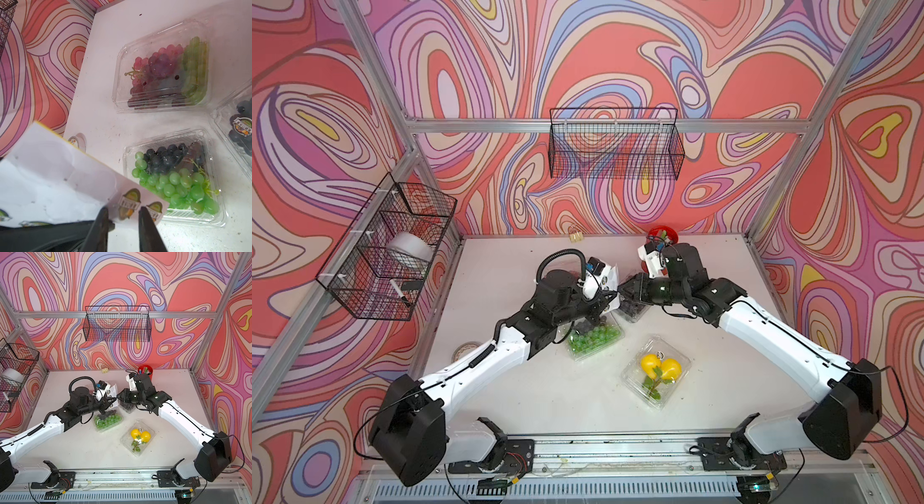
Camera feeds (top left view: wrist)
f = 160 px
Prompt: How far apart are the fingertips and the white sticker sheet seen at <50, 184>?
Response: 46 mm

